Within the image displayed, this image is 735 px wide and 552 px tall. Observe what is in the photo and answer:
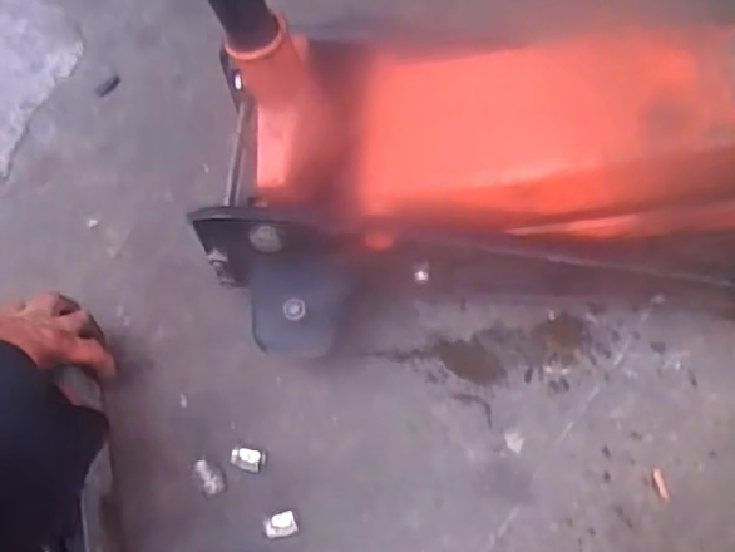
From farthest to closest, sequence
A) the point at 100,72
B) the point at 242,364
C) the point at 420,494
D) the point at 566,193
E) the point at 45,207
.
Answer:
the point at 100,72 → the point at 45,207 → the point at 242,364 → the point at 420,494 → the point at 566,193

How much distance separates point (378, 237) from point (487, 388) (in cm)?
17.7

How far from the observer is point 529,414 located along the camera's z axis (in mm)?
647

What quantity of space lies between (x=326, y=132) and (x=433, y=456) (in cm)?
27.7

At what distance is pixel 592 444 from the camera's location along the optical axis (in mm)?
628

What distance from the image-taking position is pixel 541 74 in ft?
1.829

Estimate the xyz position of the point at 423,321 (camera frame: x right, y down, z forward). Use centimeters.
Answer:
(4.9, 4.0, 66.9)

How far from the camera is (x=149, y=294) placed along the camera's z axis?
2.357ft

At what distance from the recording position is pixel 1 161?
2.642ft

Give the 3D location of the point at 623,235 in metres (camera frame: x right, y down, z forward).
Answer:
(0.193, -0.031, 0.570)

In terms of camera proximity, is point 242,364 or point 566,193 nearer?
point 566,193

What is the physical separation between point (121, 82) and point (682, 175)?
0.613 metres

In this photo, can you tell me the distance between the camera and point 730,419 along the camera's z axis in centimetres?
64.0

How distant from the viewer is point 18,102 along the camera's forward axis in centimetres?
84.5

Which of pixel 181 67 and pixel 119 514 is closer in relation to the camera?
pixel 119 514

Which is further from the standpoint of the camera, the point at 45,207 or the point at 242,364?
the point at 45,207

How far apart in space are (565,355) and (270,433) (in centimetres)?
26.4

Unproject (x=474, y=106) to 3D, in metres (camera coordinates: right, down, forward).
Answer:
(0.080, -0.126, 0.564)

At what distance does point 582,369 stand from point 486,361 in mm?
83

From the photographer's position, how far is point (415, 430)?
25.16 inches

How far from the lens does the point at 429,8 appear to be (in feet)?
2.915

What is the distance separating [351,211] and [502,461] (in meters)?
0.245

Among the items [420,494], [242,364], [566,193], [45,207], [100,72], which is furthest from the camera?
[100,72]
